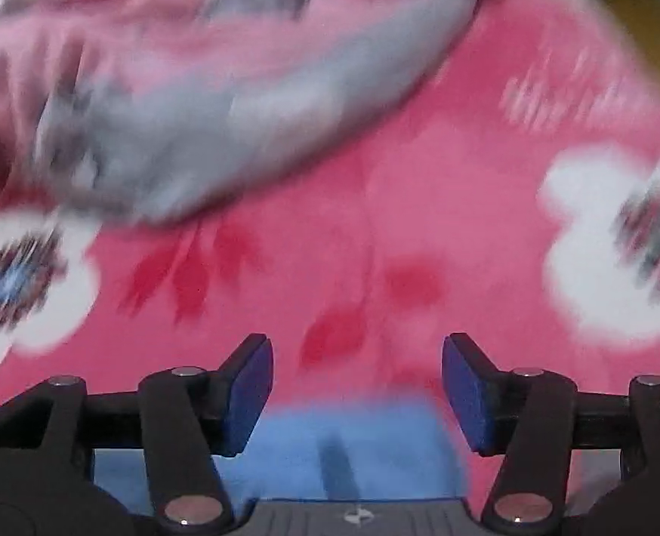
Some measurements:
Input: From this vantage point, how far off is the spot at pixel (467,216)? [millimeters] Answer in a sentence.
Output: Its depth is about 436 millimeters.
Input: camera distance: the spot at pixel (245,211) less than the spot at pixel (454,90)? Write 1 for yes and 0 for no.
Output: 1
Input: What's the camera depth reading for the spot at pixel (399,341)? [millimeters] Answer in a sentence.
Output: I'd say 362 millimeters.
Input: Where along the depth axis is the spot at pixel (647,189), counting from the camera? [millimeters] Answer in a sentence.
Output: It's 412 millimeters away.
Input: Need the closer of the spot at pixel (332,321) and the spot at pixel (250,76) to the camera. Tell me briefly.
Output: the spot at pixel (332,321)
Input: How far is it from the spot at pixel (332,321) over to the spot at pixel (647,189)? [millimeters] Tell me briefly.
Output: Looks like 276 millimeters.
